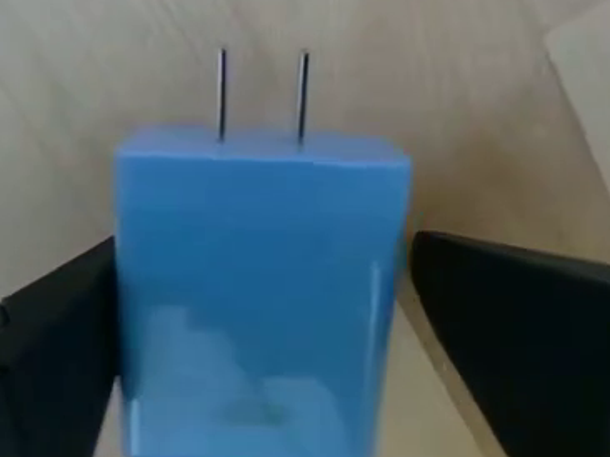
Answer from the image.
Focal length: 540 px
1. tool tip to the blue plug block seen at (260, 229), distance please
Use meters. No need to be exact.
0.03 m
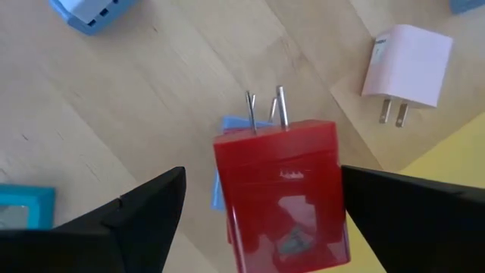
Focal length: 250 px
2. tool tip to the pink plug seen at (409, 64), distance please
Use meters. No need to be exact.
0.12 m
